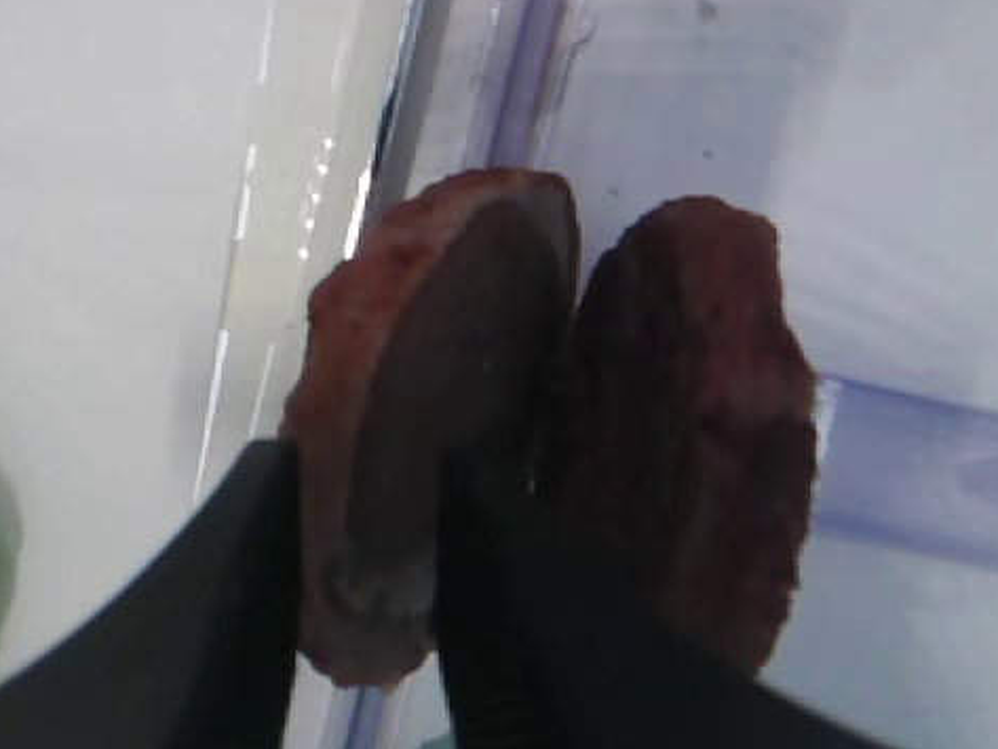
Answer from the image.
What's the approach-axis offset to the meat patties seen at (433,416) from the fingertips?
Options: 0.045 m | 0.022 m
0.022 m
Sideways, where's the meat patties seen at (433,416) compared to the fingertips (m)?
right 0.009 m
